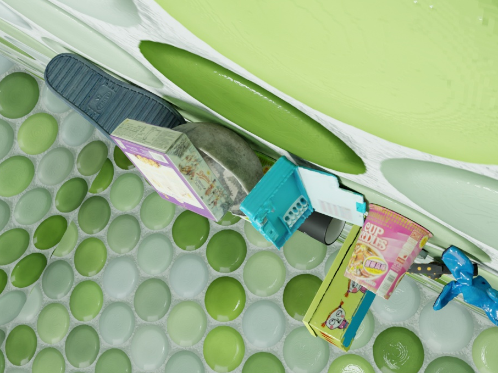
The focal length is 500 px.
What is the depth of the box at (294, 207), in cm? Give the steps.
Edge pixels: (280, 157), (362, 225)
Real size ≈ 15.7 cm
Size in pixels = √((362 − 280)² + (225 − 157)²) = 107 px
Distance = focal length × real size / size in pixels = 500 × 15.7 / 107 = 73.4 cm
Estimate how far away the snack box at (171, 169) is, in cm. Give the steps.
Edge pixels: (130, 119), (217, 221)
Real size ≈ 19.4 cm
Size in pixels = √((217 − 130)² + (221 − 119)²) = 134 px
Distance = focal length × real size / size in pixels = 500 × 19.4 / 134 = 72.4 cm
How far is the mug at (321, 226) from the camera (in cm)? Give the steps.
Edge pixels: (306, 218), (339, 236)
Real size ≈ 7.6 cm
Size in pixels = √((339 − 306)² + (236 − 218)²) = 38 px
Distance = focal length × real size / size in pixels = 500 × 7.6 / 38 = 100.0 cm
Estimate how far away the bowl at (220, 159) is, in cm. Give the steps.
Edge pixels: (181, 124), (245, 217)
Real size ≈ 16.9 cm
Size in pixels = √((245 − 181)² + (217 − 124)²) = 113 px
Distance = focal length × real size / size in pixels = 500 × 16.9 / 113 = 74.8 cm
